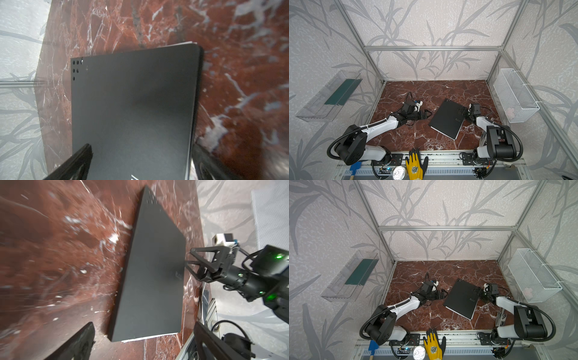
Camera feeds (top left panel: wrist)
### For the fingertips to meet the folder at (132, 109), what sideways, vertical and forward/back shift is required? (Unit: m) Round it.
left 0.01, then up 0.01, then forward 0.04

